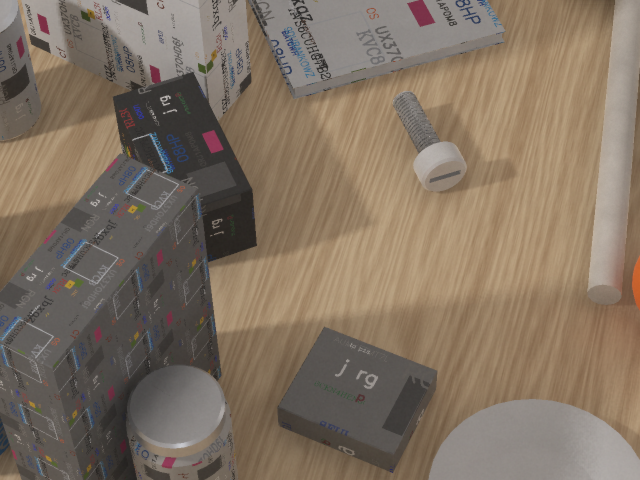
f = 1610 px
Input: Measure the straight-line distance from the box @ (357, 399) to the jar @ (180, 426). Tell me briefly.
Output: Best guess: 16.9 cm.
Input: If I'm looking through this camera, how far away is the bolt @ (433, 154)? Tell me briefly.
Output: That's 123.5 cm.
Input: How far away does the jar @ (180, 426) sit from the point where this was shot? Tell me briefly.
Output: Its depth is about 98.9 cm.
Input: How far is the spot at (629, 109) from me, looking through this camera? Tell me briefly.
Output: 127.7 cm or so.
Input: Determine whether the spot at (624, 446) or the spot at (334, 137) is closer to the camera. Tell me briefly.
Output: The nearer one is the spot at (624, 446).
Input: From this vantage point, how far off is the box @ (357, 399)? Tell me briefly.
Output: Looks like 111.5 cm.
